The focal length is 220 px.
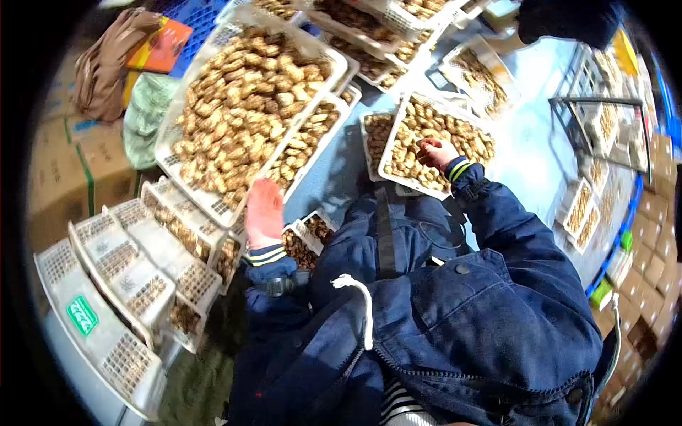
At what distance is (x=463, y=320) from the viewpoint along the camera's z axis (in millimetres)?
158

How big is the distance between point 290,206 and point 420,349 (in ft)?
3.925

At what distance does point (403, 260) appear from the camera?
401mm

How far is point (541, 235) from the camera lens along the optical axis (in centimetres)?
28.8

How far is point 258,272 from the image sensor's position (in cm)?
36.5

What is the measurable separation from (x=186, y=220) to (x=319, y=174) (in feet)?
2.668

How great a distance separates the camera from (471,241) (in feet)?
1.390

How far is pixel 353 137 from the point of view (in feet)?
3.906

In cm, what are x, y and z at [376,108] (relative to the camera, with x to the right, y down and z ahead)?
(9.9, -54.1, 103.3)

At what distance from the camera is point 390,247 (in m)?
0.428

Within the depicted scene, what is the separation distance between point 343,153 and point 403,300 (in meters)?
1.096

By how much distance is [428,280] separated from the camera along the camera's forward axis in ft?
0.695

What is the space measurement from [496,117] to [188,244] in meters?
1.500

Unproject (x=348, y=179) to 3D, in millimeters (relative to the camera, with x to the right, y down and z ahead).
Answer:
(-54, -197, 1283)

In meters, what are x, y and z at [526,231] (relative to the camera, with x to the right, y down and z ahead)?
(0.306, 0.034, 0.308)

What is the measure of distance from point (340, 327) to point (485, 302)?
0.443 ft

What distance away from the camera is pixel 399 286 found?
0.734 ft
